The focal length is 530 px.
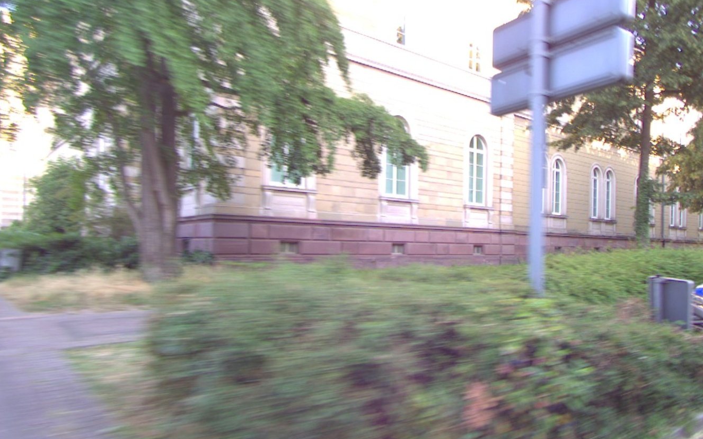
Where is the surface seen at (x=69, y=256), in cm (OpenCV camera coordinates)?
(-743, 96, 1471)

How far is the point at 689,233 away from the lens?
4146 centimetres

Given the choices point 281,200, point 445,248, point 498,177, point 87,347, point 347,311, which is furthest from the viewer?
point 498,177

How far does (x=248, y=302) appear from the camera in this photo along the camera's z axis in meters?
3.97

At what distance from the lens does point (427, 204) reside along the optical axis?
902 inches

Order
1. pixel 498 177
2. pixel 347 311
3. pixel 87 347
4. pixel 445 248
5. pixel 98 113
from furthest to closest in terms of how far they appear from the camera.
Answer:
pixel 498 177 > pixel 445 248 > pixel 98 113 > pixel 87 347 > pixel 347 311

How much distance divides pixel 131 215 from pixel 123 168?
3.19ft

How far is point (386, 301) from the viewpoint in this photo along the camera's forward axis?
410 cm

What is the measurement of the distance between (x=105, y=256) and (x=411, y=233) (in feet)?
38.4

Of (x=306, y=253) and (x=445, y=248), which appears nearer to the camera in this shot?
(x=306, y=253)

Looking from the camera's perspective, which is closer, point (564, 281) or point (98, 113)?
point (564, 281)

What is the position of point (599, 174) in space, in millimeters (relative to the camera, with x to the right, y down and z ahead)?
(16275, -2868, 33311)

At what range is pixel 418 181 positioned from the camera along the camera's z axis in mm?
22636

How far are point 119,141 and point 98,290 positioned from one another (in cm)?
314

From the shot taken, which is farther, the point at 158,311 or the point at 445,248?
the point at 445,248

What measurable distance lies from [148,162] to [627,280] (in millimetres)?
9789

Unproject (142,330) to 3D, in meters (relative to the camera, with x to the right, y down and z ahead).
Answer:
(-1.59, 0.82, 4.15)

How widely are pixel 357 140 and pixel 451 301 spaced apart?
9779mm

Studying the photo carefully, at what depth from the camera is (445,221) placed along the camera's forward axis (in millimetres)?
23487

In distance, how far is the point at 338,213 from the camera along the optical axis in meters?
20.1

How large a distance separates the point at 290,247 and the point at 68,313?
1088 cm

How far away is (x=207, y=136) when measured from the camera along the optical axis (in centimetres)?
1459

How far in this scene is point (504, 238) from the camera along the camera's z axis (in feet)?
84.3
